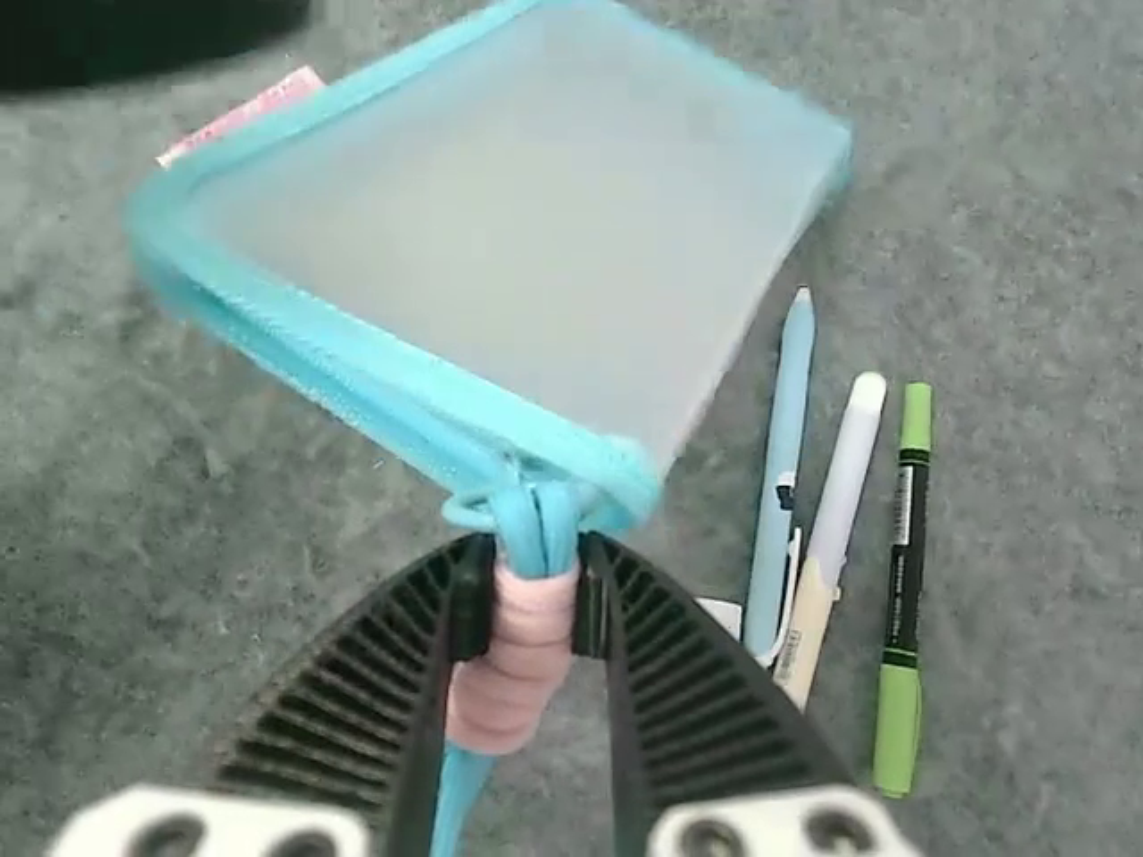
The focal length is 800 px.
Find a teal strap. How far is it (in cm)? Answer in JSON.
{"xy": [531, 520], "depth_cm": 12.9}
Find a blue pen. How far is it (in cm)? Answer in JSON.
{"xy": [783, 466], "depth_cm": 27.7}
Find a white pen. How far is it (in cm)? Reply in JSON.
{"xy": [836, 520], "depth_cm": 27.4}
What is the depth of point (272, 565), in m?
0.258
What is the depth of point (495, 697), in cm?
13.7
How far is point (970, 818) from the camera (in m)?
0.266
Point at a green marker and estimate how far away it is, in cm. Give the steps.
Pixel: (901, 574)
Edge pixels: (893, 797), (922, 382)
Span in pixels = sqrt((922 - 893)**2 + (797 - 382)**2) = 416 px
Physical span ~ 13.9 cm
Distance = focal length * physical span / span in pixels = 800 * 13.9 / 416 = 26.7 cm
